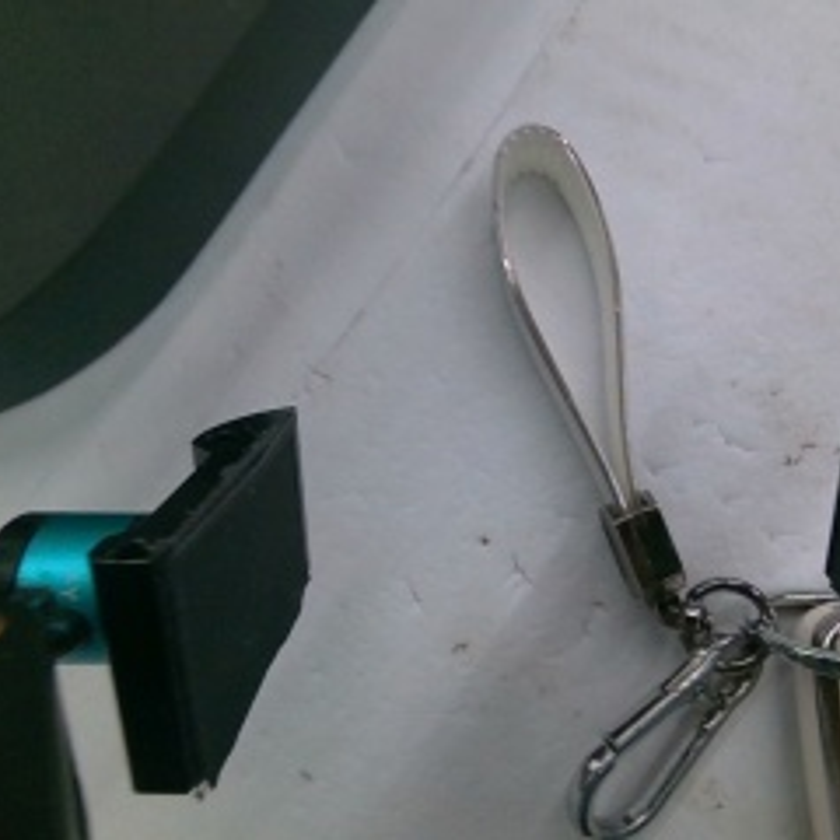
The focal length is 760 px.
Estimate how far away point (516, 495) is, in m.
0.15
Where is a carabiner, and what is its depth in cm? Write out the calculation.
Pixel: (719, 673)
Endpoints: (641, 712), (694, 758)
Size in the image = √((694 − 641)² + (758 − 712)²) = 70 px
Physical size ≈ 1.3 cm
Depth = focal length × physical size ÷ size in the image = 760 × 1.3 ÷ 70 = 14.1 cm
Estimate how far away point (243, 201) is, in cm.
16.1
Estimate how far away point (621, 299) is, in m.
0.16
